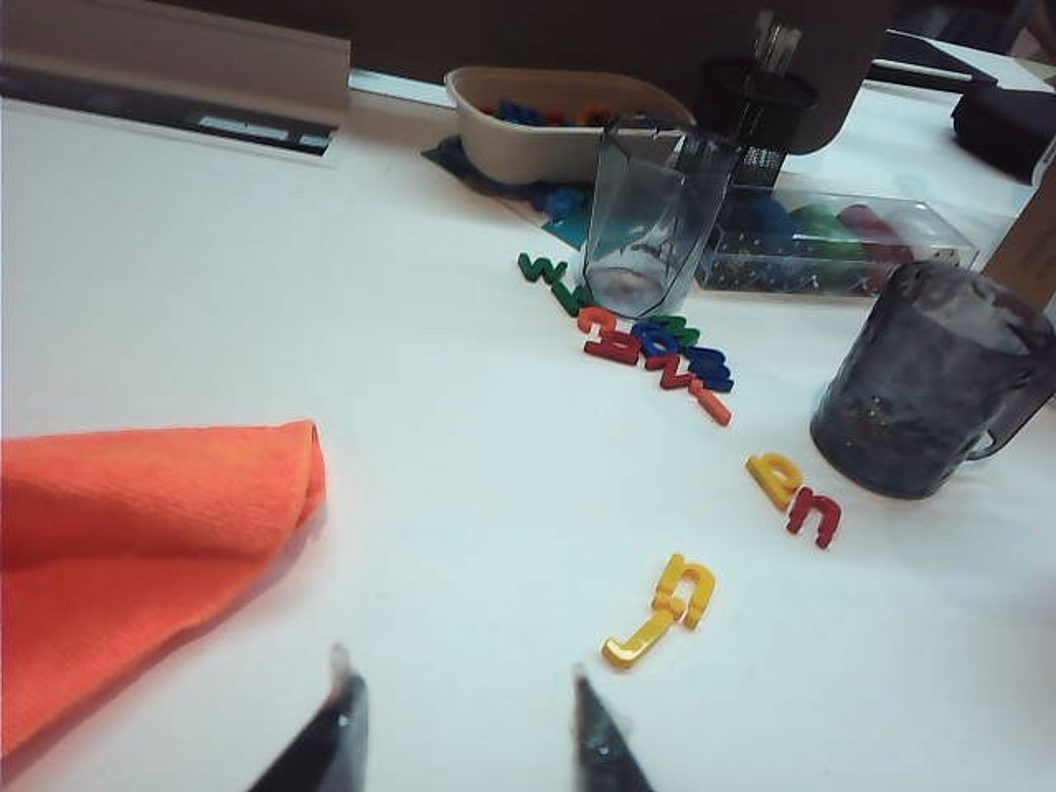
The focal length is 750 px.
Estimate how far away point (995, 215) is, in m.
0.72
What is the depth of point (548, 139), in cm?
51.3
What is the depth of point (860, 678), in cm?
29.9
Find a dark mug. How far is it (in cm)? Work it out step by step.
Position in the image: (947, 367)
Edges: (882, 492), (1000, 286)
Apparent span = √((1000 − 882)² + (492 − 286)²) = 237 px
Real span ≈ 11.6 cm
Distance = focal length × real span / apparent span = 750 × 11.6 / 237 = 36.7 cm
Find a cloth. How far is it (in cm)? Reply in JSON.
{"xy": [137, 532], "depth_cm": 25.0}
